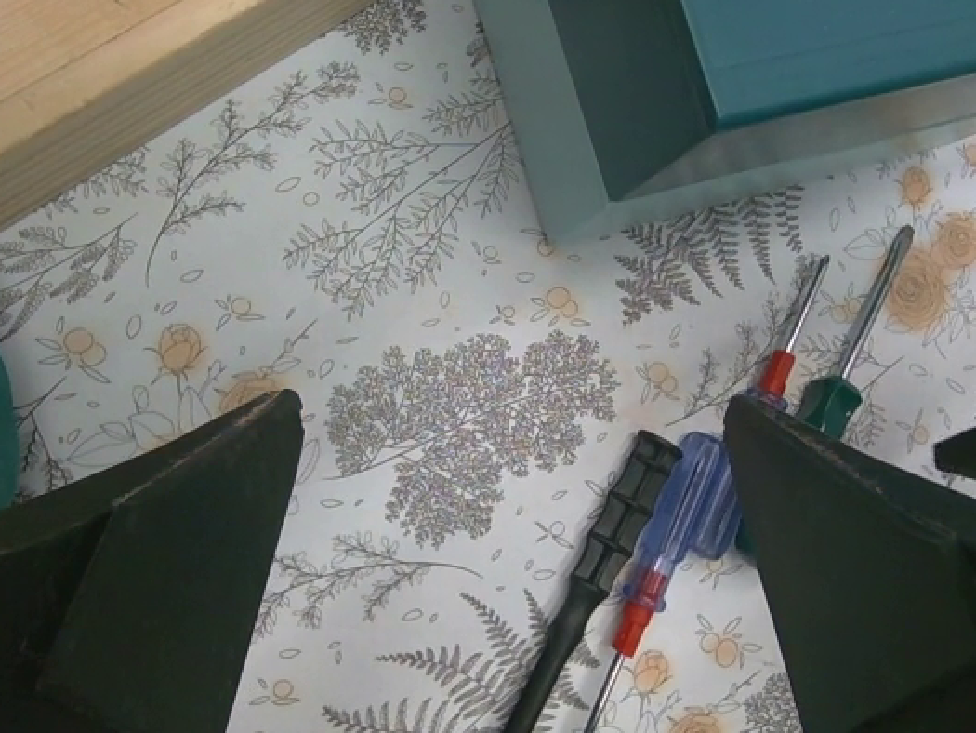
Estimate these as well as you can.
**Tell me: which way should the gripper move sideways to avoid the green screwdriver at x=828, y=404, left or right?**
Left

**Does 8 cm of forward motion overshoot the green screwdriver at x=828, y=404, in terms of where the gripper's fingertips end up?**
No

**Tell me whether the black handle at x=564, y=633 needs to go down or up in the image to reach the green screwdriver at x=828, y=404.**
Up

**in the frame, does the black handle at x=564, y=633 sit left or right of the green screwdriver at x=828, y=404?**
Left

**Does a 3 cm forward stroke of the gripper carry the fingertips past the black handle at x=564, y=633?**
Yes

